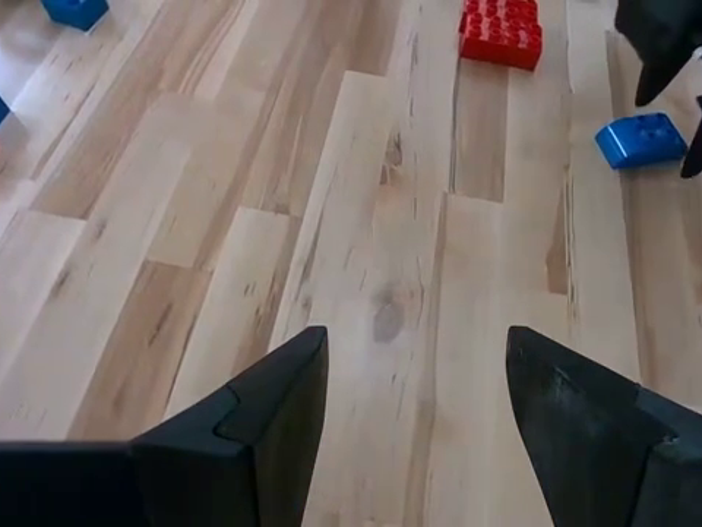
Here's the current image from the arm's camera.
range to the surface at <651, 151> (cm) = 33.5
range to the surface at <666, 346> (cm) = 28.1
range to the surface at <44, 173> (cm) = 32.0
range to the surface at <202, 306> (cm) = 28.2
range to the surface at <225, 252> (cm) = 29.9
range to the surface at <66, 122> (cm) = 34.1
